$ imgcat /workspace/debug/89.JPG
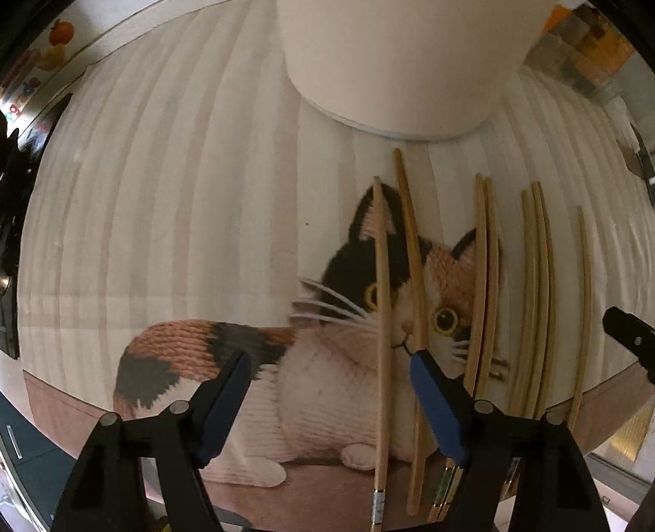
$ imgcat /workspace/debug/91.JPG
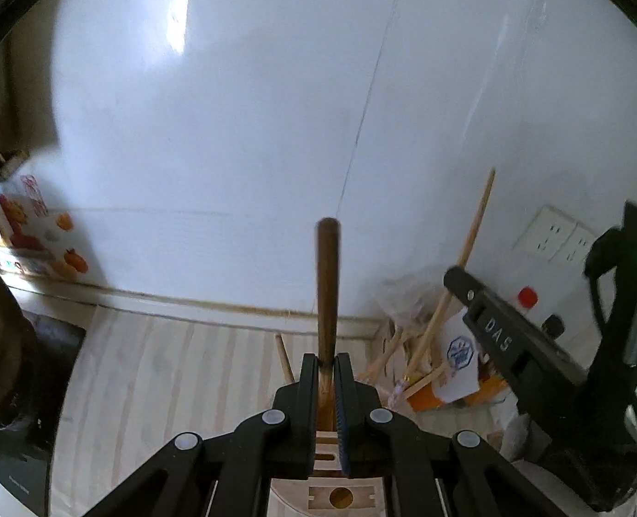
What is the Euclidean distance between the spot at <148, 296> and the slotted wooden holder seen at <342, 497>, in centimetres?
Straight line: 43.8 cm.
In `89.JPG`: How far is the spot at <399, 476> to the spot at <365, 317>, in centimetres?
About 10.5 cm, straight-line.
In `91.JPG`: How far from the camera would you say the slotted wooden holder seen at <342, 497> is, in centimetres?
Depth: 16.4 cm.
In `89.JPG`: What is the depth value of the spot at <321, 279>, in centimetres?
Depth: 14.0 cm.
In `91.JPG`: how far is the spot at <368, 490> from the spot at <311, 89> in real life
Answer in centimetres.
34.4 cm
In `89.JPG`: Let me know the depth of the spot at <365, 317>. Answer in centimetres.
I'd estimate 13.7 cm.
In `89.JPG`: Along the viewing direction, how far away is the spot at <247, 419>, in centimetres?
Looks like 12.9 cm.
